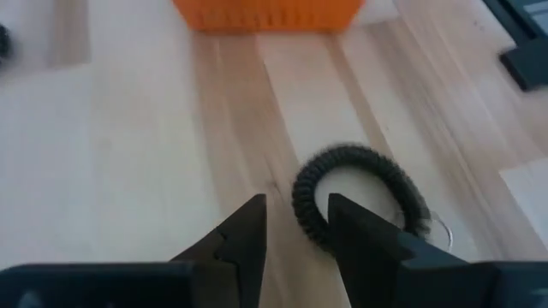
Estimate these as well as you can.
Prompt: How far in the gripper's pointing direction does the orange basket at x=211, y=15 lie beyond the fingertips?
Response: around 2.5in

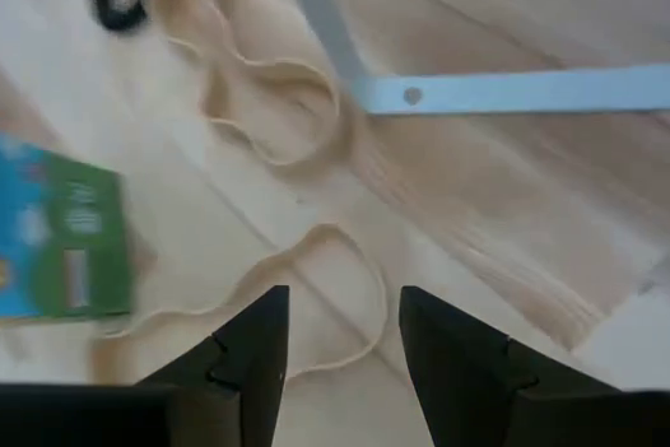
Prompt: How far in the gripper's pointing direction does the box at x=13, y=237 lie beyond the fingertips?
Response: around 1.7in

